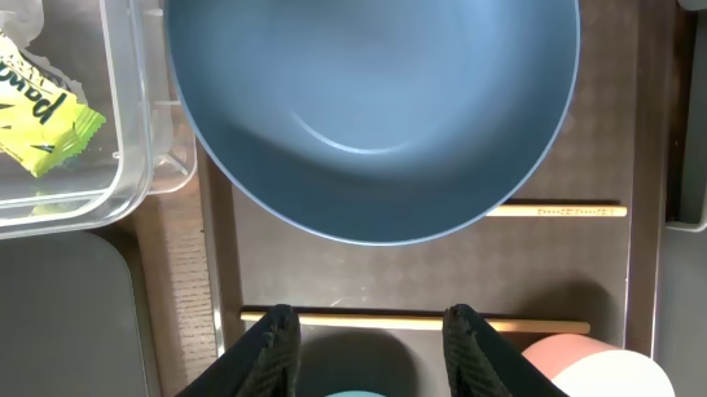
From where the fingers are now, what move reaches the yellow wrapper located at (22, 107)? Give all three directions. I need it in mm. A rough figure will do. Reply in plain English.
148 mm to the left, 21 mm up and 102 mm forward in the gripper frame.
